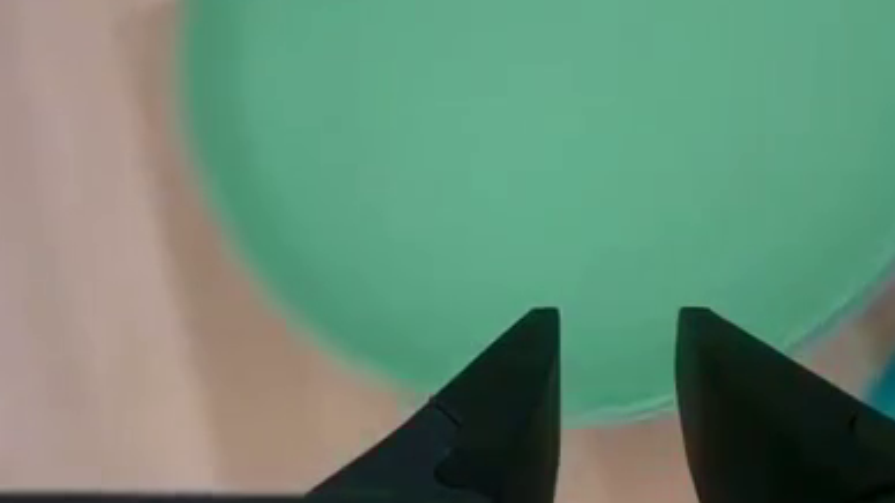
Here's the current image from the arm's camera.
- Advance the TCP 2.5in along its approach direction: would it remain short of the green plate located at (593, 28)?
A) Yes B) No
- A
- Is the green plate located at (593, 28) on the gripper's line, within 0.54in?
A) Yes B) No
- B
